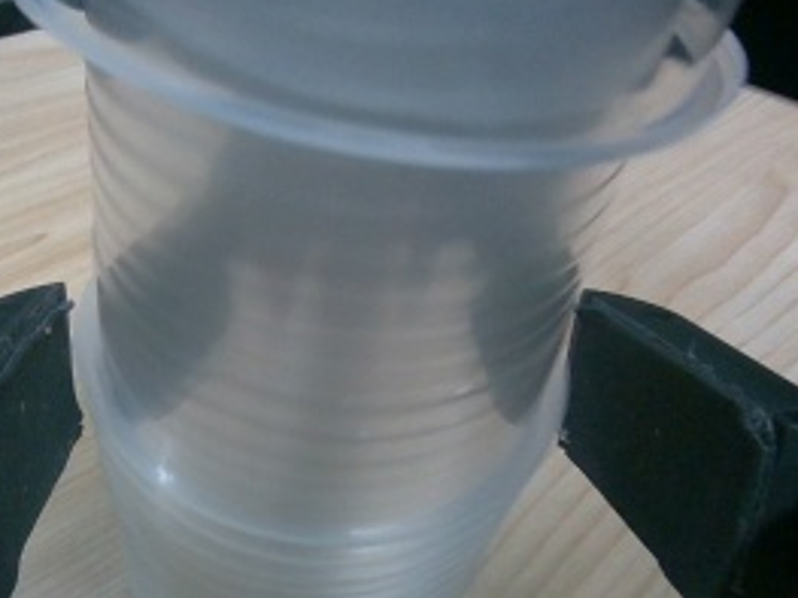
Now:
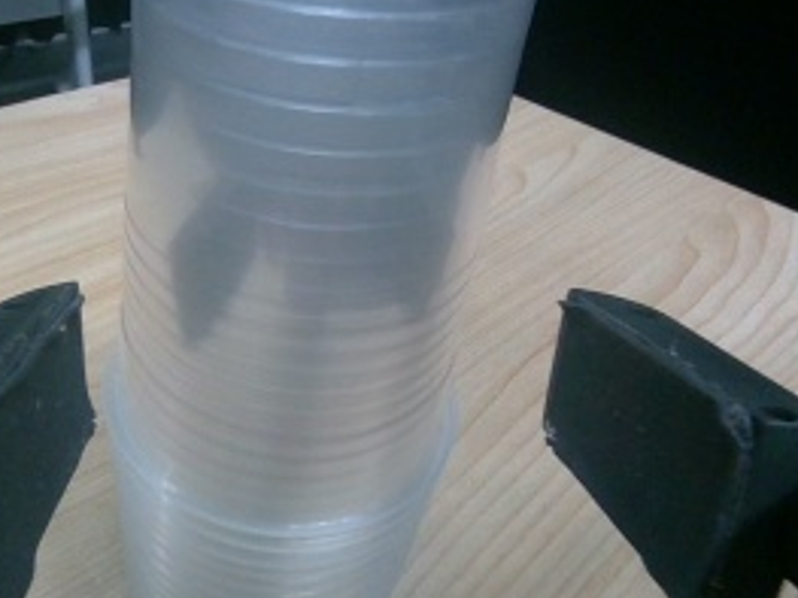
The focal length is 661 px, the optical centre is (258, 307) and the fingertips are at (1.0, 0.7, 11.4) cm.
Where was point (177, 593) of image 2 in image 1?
out of view
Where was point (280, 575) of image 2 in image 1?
[311, 584]
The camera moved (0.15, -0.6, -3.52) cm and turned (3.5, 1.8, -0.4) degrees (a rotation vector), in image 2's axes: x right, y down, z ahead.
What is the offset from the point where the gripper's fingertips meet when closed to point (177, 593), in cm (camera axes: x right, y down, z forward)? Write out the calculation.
In image 1: out of view, so can't triangulate
Depth ≈ 13.6 cm
Right of the camera = (x − centre x) × depth / focal length = (177 − 258) × 13.6 / 661 = -1.7 cm
Down from the camera = (y − centre y) × depth / focal length = (593 − 307) × 13.6 / 661 = 5.9 cm
Offset = (right, down, depth) − fingertips = (-1.7, 5.9, 13.6) − (1.0, 0.7, 11.4) = (-2.7, 5.2, 2.2) cm
Would closing now pinch that exact spot? no
